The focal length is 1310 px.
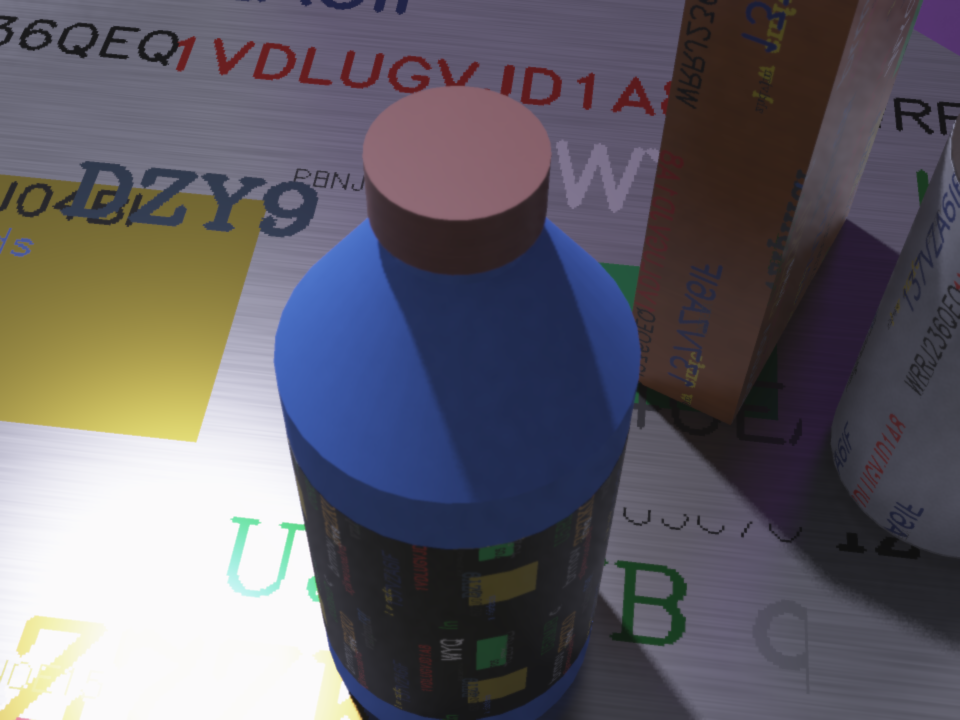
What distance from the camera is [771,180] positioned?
30.2 cm

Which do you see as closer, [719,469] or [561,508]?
[561,508]

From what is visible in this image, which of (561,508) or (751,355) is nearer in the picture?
(561,508)

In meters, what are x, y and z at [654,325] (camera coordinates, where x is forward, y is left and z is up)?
(0.363, -0.049, 0.010)

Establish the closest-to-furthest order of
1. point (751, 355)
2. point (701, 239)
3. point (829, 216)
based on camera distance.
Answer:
point (701, 239), point (751, 355), point (829, 216)

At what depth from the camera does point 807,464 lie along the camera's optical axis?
372mm

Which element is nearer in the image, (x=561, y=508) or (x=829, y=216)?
(x=561, y=508)

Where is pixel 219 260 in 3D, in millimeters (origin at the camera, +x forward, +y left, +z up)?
(414, 83, 32)

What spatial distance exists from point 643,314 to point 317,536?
0.13 metres

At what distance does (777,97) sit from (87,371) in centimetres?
21.7

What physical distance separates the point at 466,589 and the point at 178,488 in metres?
0.14

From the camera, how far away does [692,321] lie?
13.92 inches

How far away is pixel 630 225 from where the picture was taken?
0.42 meters

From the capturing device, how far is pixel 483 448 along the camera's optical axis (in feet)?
0.74

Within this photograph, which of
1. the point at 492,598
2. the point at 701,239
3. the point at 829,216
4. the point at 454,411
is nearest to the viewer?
the point at 454,411

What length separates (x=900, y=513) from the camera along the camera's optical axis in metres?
0.34

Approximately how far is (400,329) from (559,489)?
0.04m

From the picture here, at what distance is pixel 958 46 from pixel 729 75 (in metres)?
0.23

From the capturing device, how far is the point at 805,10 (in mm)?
265

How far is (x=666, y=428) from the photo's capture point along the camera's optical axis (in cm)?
37.8

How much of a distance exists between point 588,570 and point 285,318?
8.6 cm

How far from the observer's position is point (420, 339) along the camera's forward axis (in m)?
0.22

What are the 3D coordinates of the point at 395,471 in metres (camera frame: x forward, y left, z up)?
(0.228, 0.015, -0.019)
